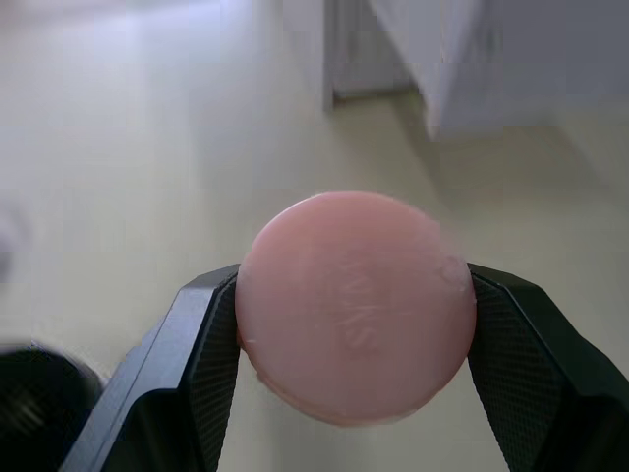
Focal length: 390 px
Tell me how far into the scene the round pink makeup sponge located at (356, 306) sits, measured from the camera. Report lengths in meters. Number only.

0.083

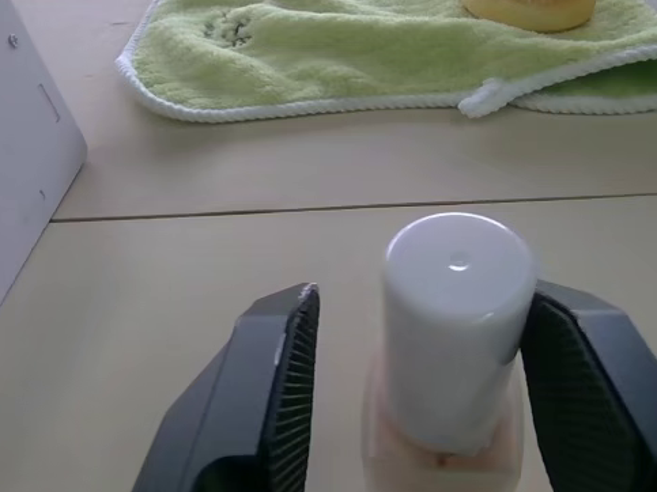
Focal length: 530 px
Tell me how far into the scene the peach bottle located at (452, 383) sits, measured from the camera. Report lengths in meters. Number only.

0.085

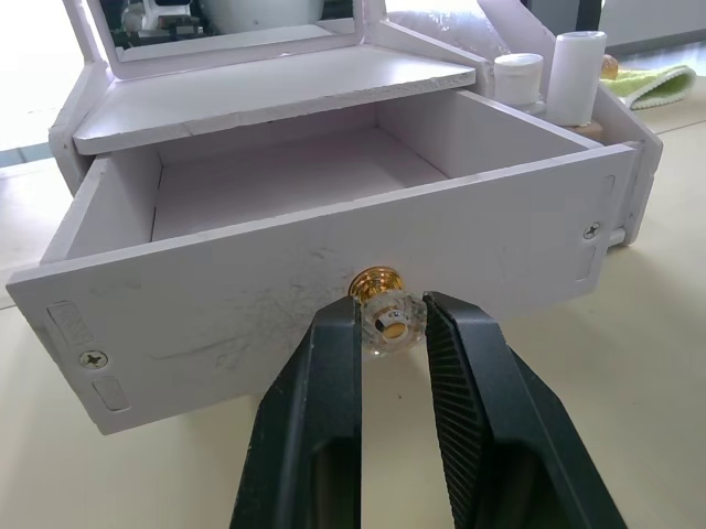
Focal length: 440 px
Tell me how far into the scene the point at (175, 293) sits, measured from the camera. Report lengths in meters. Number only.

0.096

